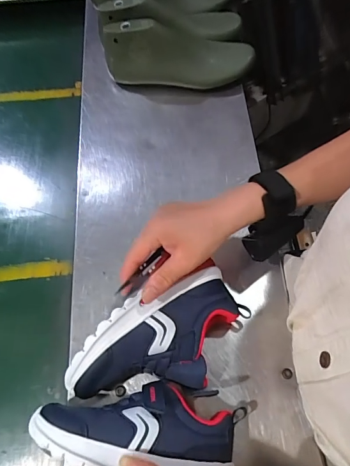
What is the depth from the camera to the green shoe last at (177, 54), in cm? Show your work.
Edge pixels: (103, 49), (254, 60)
Real size across the view ≈ 24.4 cm
Size in pixels = sqrt((254 - 103)^2 + (60 - 49)^2) = 151 px
Focal length ≈ 360 px
Distance from the camera = focal length * real size / size in pixels = 360 * 24.4 / 151 = 58.2 cm
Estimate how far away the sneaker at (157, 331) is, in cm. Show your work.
Edge pixels: (67, 394), (250, 311)
Real size across the view ≈ 21.3 cm
Size in pixels = sqrt((250 - 67)^2 + (394 - 311)^2) = 201 px
Distance from the camera = focal length * real size / size in pixels = 360 * 21.3 / 201 = 38.1 cm
